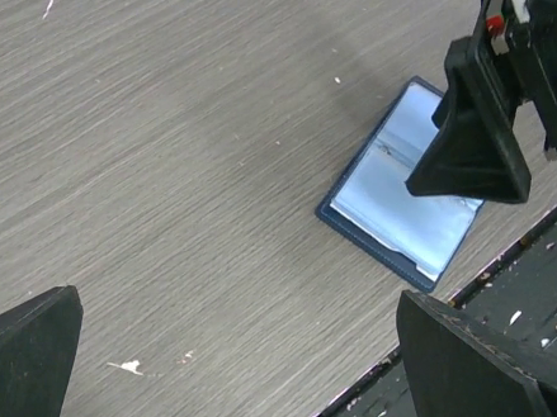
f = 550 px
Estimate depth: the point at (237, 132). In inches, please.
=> 16.6 inches
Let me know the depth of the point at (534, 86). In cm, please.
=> 28.9 centimeters
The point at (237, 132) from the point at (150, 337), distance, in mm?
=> 168 millimeters
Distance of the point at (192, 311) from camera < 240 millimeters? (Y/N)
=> N
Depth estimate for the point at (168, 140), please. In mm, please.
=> 409 millimeters
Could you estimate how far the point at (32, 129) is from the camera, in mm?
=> 392 millimeters
